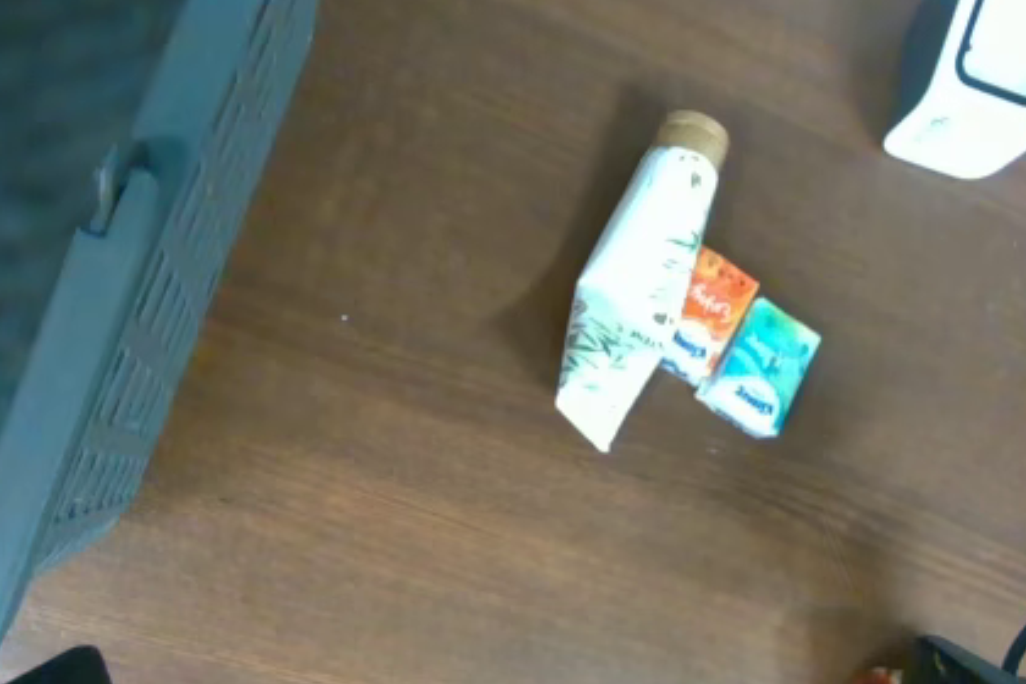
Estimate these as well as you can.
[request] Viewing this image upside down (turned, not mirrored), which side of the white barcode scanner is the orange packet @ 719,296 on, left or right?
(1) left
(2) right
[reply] (2)
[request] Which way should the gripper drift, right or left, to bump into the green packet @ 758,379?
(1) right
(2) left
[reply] (1)
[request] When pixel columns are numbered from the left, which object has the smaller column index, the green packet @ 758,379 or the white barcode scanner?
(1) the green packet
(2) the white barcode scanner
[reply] (1)
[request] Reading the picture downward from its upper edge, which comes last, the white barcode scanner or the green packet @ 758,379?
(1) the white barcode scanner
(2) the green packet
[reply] (2)
